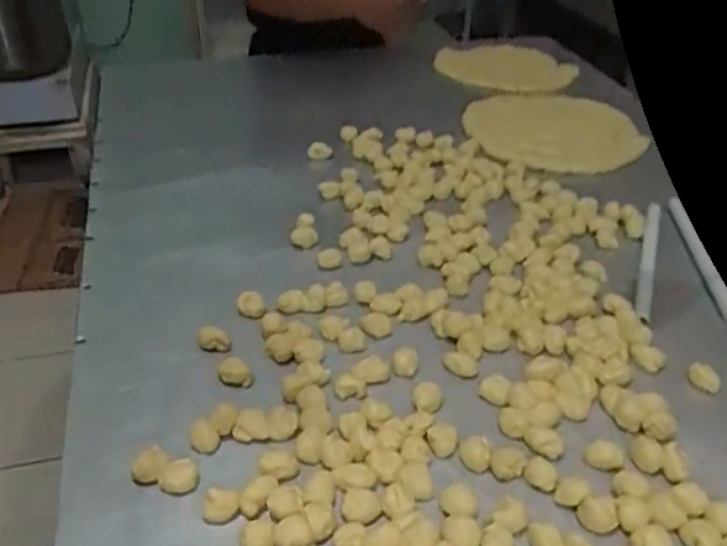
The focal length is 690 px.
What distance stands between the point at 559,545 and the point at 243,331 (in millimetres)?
434

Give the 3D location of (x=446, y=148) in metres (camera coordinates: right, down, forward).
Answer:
(0.146, -0.218, 1.217)

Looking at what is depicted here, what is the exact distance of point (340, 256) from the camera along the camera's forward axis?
0.98m

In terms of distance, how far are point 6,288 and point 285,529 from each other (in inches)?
84.00

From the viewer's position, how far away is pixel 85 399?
2.471ft

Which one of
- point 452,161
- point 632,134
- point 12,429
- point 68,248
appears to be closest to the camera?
point 452,161

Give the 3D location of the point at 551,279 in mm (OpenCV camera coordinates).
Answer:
(252, 9, 929)

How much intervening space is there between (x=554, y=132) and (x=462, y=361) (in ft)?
2.11

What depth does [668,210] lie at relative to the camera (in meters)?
1.07

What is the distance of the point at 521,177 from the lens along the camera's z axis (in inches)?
44.88

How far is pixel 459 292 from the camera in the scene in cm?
90.5

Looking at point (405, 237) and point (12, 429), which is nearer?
point (405, 237)

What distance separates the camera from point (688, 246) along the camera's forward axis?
998mm

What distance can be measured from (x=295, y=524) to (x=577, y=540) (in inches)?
9.76

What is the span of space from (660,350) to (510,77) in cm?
92.7

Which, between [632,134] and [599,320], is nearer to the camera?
[599,320]

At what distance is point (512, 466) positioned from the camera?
2.208 feet

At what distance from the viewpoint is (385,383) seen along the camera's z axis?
2.566 feet

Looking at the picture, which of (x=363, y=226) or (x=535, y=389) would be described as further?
(x=363, y=226)

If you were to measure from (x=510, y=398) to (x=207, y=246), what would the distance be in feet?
1.58

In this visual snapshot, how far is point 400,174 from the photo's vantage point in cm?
116.2

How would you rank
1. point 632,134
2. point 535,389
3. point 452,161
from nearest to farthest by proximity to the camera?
point 535,389 → point 452,161 → point 632,134

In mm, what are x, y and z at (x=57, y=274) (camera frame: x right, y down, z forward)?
(-1051, 6, 2372)
